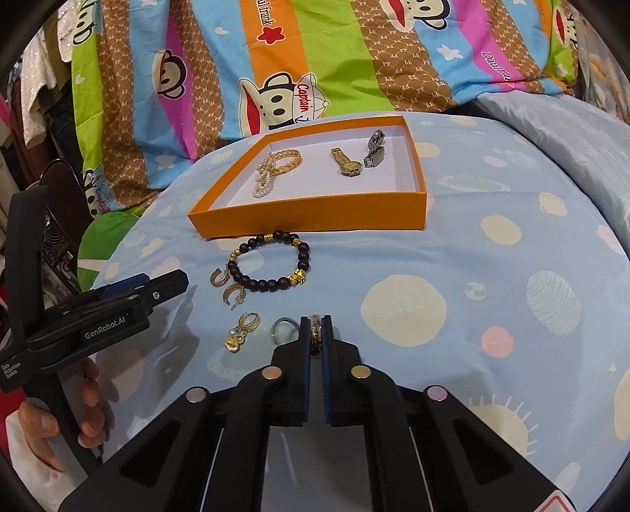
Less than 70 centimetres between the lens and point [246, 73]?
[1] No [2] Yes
2
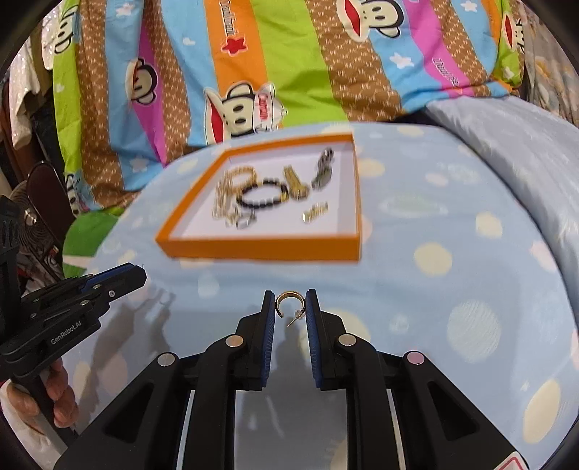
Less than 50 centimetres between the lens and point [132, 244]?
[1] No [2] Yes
2
